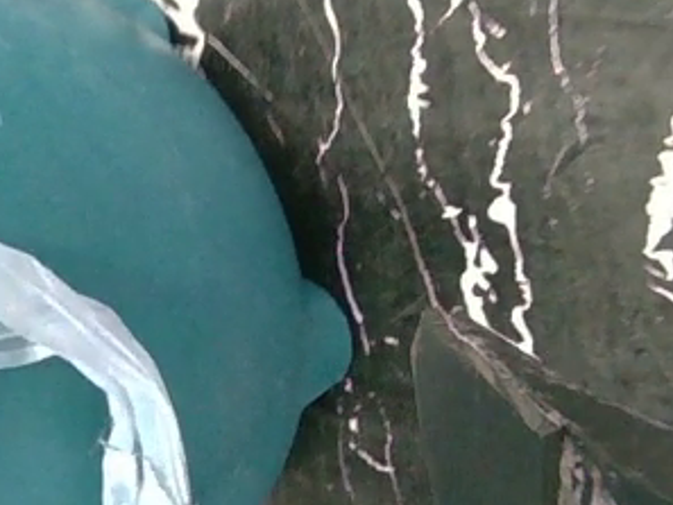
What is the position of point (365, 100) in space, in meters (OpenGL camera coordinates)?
(0.007, 0.042, -0.272)

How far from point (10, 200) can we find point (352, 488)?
0.541ft

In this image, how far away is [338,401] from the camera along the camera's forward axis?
315 mm

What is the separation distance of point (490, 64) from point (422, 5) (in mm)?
24

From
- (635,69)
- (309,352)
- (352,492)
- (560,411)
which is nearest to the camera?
(560,411)

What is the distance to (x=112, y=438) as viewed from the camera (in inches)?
7.83

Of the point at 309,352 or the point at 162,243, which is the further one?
the point at 309,352

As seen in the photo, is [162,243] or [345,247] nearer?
[162,243]

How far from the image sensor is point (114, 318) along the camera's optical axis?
0.597ft

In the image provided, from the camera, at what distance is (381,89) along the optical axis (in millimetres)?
268

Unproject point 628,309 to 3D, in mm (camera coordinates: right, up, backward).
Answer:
(68, -13, -244)

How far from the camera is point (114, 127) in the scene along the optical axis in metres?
0.237

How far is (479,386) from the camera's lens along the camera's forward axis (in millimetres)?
122

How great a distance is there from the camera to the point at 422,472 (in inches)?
11.87

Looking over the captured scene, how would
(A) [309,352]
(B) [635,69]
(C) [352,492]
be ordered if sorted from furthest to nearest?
(C) [352,492]
(A) [309,352]
(B) [635,69]

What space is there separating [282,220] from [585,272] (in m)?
0.084

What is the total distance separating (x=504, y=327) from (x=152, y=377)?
0.114 m

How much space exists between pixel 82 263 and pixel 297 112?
0.098 metres

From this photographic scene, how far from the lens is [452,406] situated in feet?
0.435

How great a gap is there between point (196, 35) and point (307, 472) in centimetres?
14.9

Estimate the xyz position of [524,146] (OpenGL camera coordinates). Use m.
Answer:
(0.045, 0.026, -0.247)

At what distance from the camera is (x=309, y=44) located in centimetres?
27.8

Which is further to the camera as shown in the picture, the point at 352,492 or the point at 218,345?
the point at 352,492
